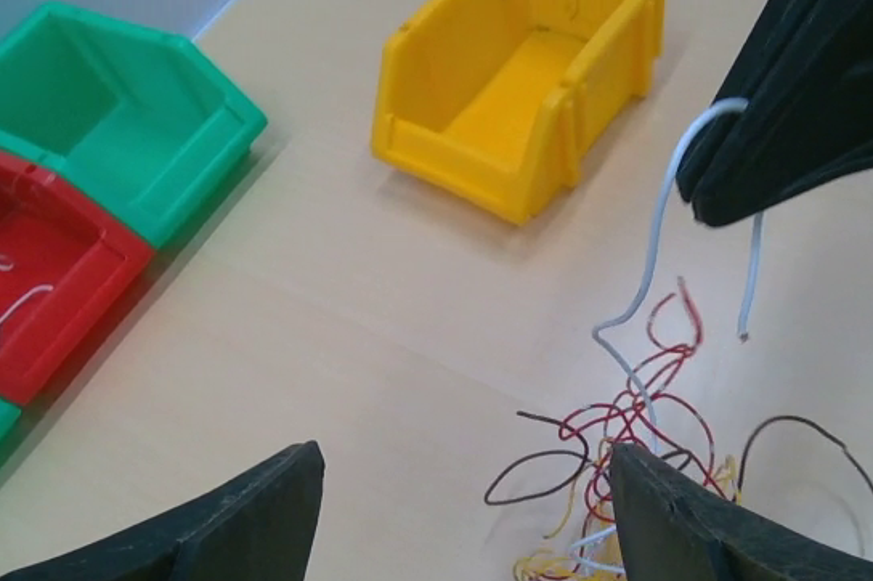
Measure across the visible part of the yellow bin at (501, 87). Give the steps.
Actual span ≈ 15.6 cm
Opposite edges: (377, 108), (621, 108)
Apparent span = 621 − 377 = 244 px
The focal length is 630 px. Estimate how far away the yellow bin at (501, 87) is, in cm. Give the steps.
Distance from the camera = focal length × actual span / apparent span = 630 × 15.6 / 244 = 40.3 cm
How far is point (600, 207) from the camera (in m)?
0.390
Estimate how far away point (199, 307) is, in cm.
40.4
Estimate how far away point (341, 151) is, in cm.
44.6
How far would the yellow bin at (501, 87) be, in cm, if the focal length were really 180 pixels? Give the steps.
Distance from the camera = focal length × actual span / apparent span = 180 × 15.6 / 244 = 11.5 cm
